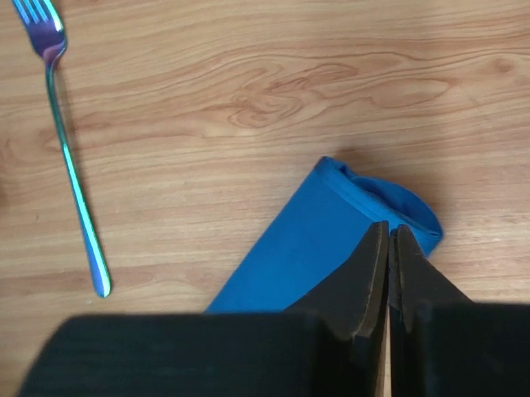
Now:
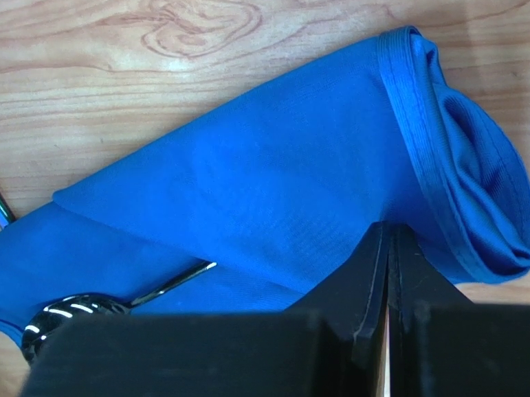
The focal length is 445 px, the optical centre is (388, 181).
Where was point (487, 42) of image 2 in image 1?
[422, 115]
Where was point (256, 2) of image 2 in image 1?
[300, 97]
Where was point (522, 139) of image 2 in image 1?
[445, 166]
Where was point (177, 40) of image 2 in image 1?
[250, 118]
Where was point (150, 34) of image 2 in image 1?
[234, 115]
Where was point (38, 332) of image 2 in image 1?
hidden
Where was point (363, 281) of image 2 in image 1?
on the gripper
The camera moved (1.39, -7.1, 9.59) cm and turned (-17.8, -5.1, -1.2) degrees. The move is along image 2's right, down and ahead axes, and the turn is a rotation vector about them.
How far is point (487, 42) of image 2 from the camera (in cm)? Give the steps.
In image 1: (422, 115)
Lens distortion: small
Without the rotation = (422, 115) rotated by (17.8, 5.1, 1.2) degrees = (471, -39)
Shift in y = -39 - 42 = -81 px
Pixels from centre = -39 - 181 = -220 px
Depth = (focal length * move down - pixels from centre * move ahead) / shift = (445 * (-7.1) - (-220) * 9.59) / (-81) = (-3159.5 - (-2109.8)) / (-81) = -1049.7 / (-81) = 13.0 cm
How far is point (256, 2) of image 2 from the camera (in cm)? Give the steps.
In image 1: (300, 97)
Lens distortion: small
Without the rotation = (300, 97) rotated by (17.8, 5.1, 1.2) degrees = (337, -60)
Shift in x = 337 - 256 = 81 px
Pixels from centre = 337 - 388 = -51 px
Depth = (focal length * move right - pixels from centre * move ahead) / shift = (445 * 1.39 - (-51) * 9.59) / 81 = (618.55 - (-489.09)) / 81 = 1107.64 / 81 = 13.7 cm
